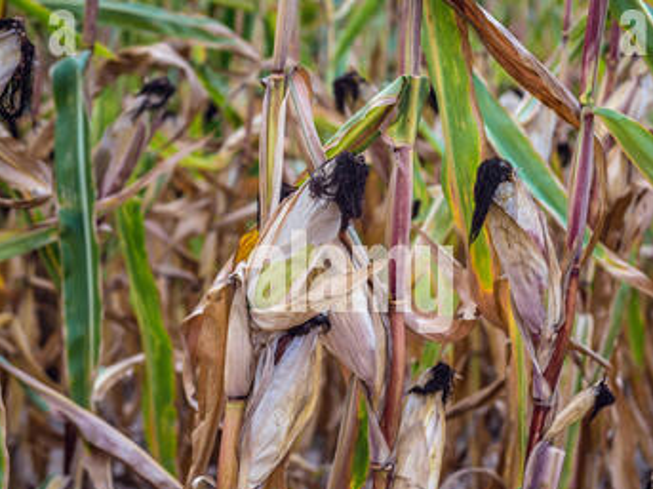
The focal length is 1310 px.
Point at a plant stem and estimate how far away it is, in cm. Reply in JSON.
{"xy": [227, 470], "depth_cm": 134.0}
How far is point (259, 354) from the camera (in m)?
1.35
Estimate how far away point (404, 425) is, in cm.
139.8
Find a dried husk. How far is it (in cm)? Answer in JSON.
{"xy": [414, 482], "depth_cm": 135.9}
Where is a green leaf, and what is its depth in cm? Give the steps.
Location: (75, 229)
Edge pixels: (67, 58), (86, 404)
Apparent size = sqrt((86 - 67)^2 + (404 - 58)^2) = 347 px
True size: about 44.8 cm
Depth = focal length * true size / apparent size = 1310 * 44.8 / 347 = 169.1 cm
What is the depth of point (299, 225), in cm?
129.8
